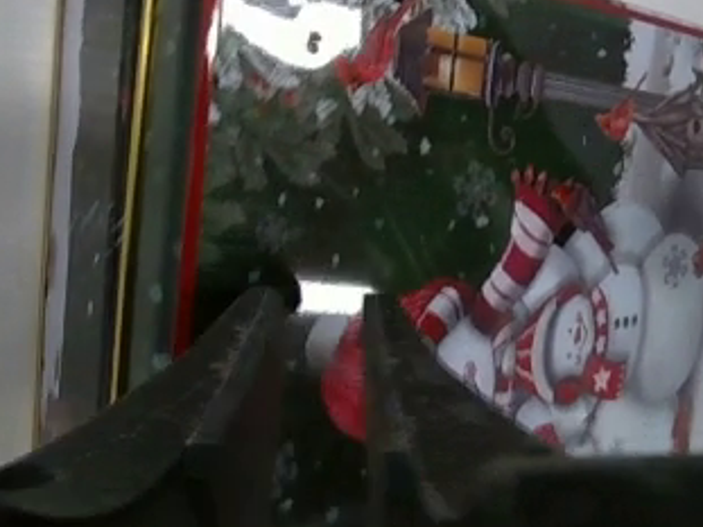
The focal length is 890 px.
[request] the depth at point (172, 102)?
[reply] Its depth is about 5.5 in.
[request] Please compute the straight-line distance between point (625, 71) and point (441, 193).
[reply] Approximately 2.5 in.
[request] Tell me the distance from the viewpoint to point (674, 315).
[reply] It's 9.0 in away.
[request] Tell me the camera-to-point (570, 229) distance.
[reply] It's roughly 7.8 in from the lens.
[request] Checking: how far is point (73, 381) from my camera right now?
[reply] Somewhere near 6.9 in.
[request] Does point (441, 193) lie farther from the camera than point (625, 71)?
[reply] no
